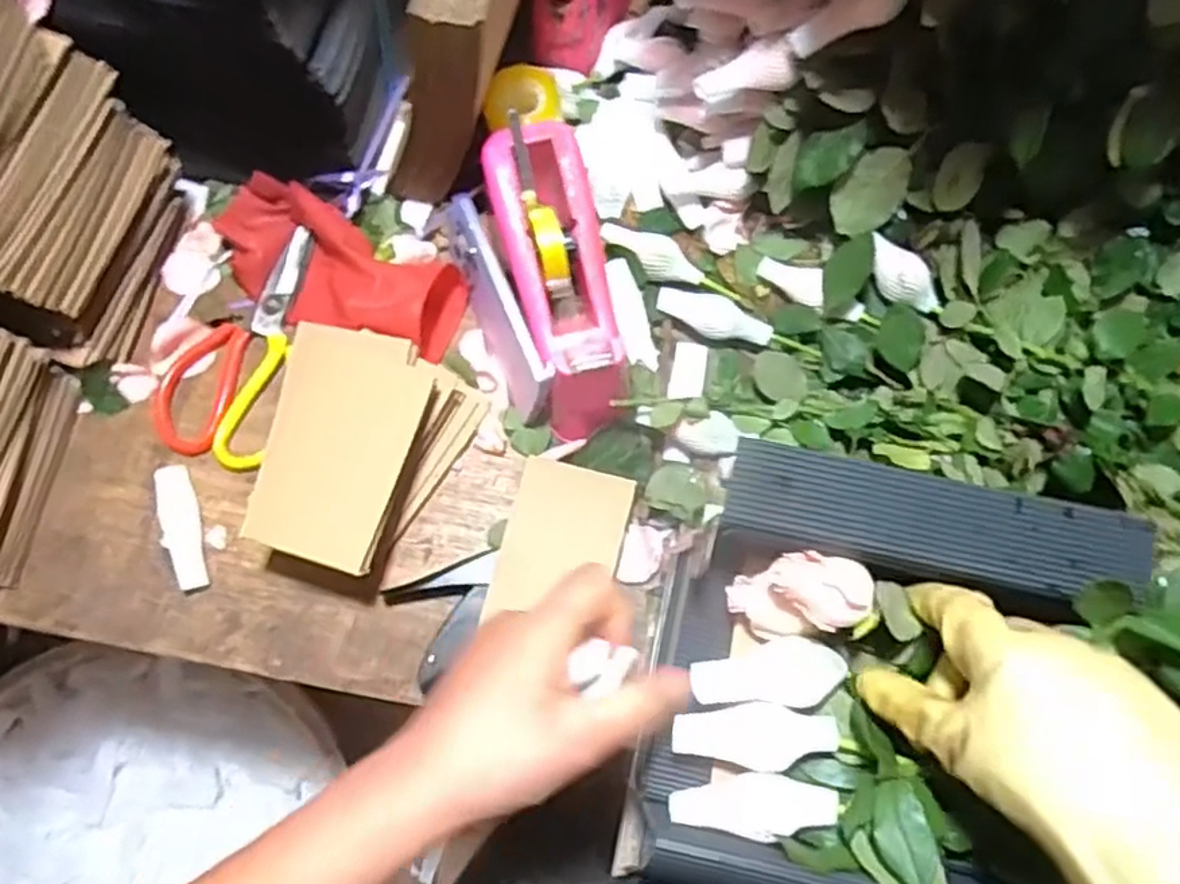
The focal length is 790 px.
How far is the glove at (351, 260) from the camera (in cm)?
59.6
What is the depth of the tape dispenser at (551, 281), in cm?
55.2
